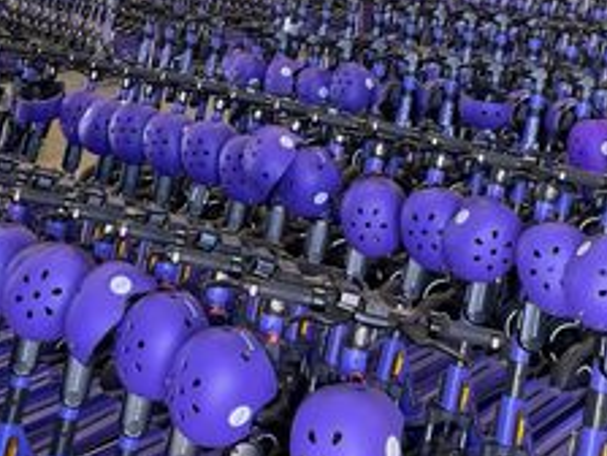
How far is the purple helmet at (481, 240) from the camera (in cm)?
317.8
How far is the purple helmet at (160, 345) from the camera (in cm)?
252.3
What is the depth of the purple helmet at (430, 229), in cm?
330.7
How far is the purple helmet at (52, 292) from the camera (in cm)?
277.0
